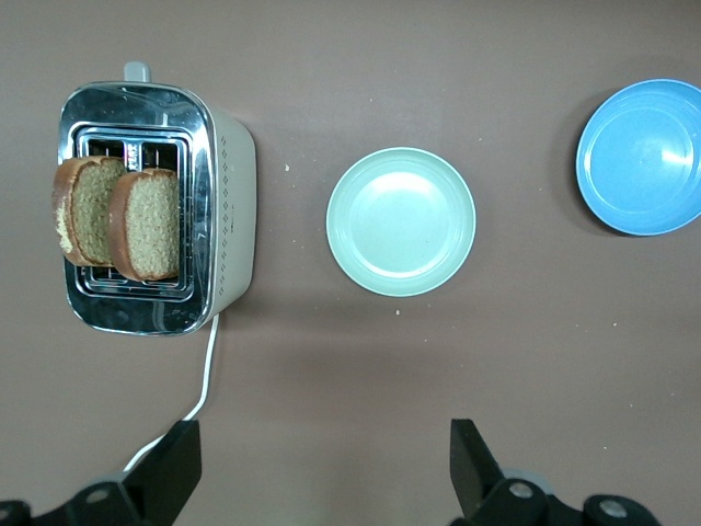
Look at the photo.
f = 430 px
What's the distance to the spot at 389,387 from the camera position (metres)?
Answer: 0.626 m
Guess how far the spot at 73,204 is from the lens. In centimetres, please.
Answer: 36.8 cm
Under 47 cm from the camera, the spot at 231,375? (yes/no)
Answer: no
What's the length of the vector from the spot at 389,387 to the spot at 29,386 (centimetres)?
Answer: 54.4 cm
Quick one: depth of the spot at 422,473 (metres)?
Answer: 0.647 m
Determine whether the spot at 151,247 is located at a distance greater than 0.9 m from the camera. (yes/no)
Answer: no
